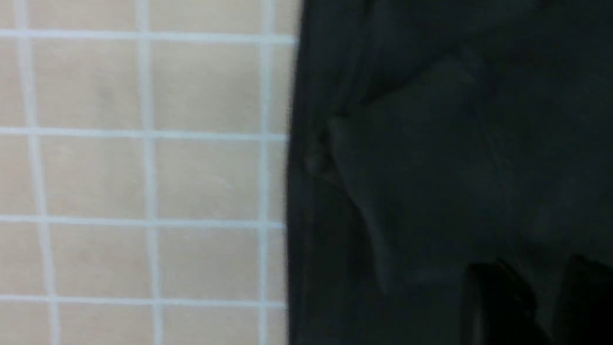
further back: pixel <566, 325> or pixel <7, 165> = pixel <7, 165>
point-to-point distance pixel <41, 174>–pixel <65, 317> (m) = 0.069
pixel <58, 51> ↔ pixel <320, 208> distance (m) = 0.121
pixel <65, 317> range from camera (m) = 0.250
